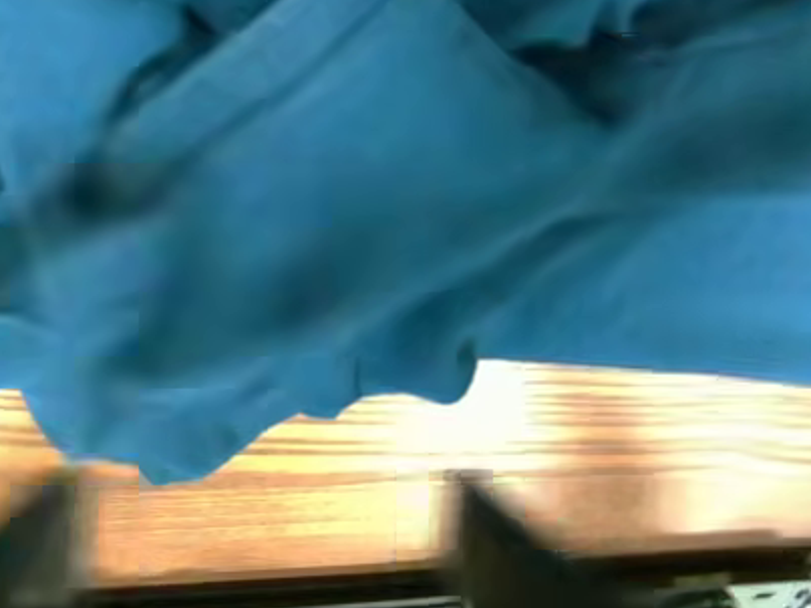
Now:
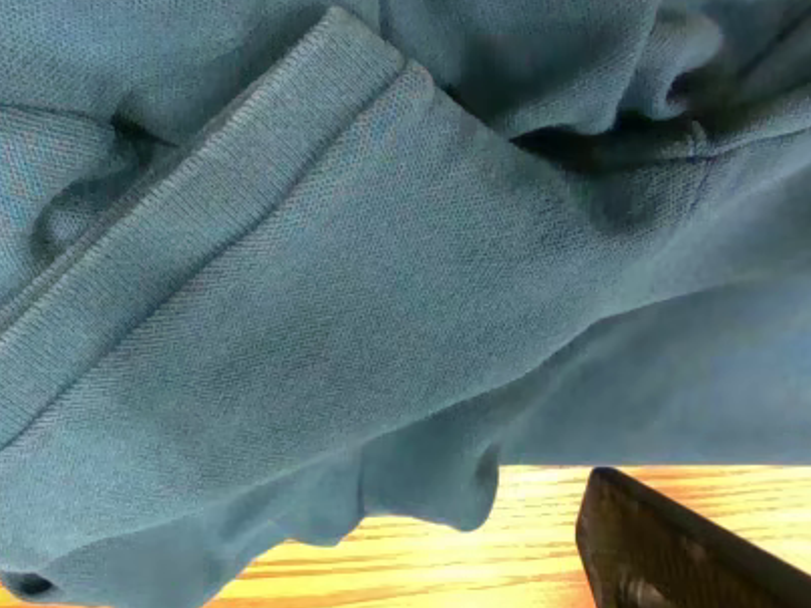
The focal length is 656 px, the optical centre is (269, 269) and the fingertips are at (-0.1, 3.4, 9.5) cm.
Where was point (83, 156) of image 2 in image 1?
[160, 33]
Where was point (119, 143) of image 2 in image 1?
[188, 30]
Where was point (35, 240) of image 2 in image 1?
[117, 101]
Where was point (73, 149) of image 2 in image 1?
[154, 28]
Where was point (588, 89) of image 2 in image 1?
[568, 11]
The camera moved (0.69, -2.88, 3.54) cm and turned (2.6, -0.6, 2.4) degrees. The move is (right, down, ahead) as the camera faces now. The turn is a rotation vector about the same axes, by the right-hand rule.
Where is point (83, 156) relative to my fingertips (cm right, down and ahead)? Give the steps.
Same point in image 1: (160, 33)
Lens distortion: small
Corrected for the turn = (160, 33) rotated by (-2.6, 0.6, -2.4) degrees = (160, 71)
Shift in y = 71 - 156 = -85 px
Pixels from centre = 71 - 269 = -198 px
Depth = (focal length · move down - pixels from centre · move ahead) / shift = (656 · (-2.88) - (-198) · 3.54) / (-85) = (-1889.28 - (-700.92)) / (-85) = -1188.36 / (-85) = 14.0 cm
Right of the camera = (x - centre x) · depth / focal length = (83 - 269) · 14.0 / 656 = -4.0 cm
Down from the camera = (y - centre y) · depth / focal length = (156 - 269) · 14.0 / 656 = -2.4 cm
Offset = (right, down, depth) - fingertips = (-4.0, -2.4, 14.0) - (-0.1, 3.4, 9.5) = (-3.9, -5.8, 4.5) cm
Between the fingers? no
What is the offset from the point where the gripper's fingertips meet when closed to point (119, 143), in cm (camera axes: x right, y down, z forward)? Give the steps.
Same point in image 1: (188, 30)
Lens distortion: small
Corrected for the turn = (188, 30) rotated by (-2.6, 0.6, -2.4) degrees = (187, 67)
Shift in y = 67 - 143 = -76 px
Pixels from centre = 67 - 269 = -202 px
Depth = (focal length · move down - pixels from centre · move ahead) / shift = (656 · (-2.88) - (-202) · 3.54) / (-76) = (-1889.28 - (-715.08)) / (-76) = -1174.2 / (-76) = 15.5 cm
Right of the camera = (x - centre x) · depth / focal length = (119 - 269) · 15.5 / 656 = -3.5 cm
Down from the camera = (y - centre y) · depth / focal length = (143 - 269) · 15.5 / 656 = -3.0 cm
Offset = (right, down, depth) - fingertips = (-3.5, -3.0, 15.5) - (-0.1, 3.4, 9.5) = (-3.4, -6.4, 6.0) cm
Between the fingers? no
